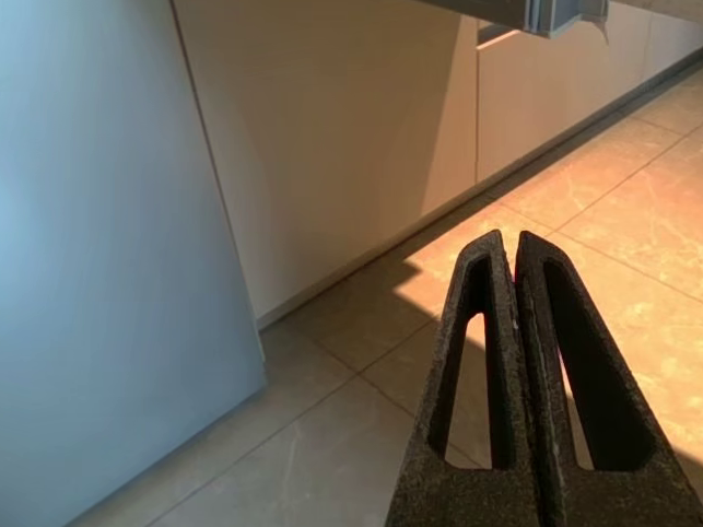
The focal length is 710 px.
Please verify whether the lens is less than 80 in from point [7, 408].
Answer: Yes
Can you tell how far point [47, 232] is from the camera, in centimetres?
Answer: It's 89.6 cm away.
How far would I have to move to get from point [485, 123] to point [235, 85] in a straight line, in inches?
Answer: They're about 24.7 in apart.
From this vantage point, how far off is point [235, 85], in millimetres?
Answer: Around 1059 mm.
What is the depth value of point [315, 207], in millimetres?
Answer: Maybe 1271 mm.
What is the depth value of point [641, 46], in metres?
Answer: 1.804 m, roughly.
